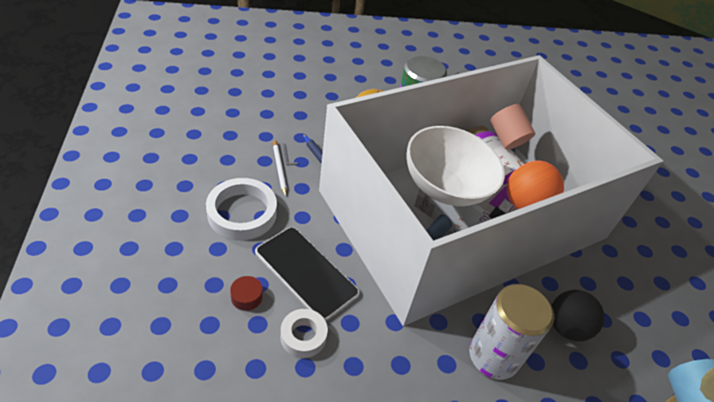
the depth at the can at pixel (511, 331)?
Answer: About 60.1 centimeters
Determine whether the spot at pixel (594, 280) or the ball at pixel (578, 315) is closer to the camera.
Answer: The ball at pixel (578, 315)
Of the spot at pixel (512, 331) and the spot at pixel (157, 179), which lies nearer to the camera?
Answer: The spot at pixel (512, 331)
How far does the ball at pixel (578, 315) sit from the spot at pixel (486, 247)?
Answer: About 15.3 centimeters
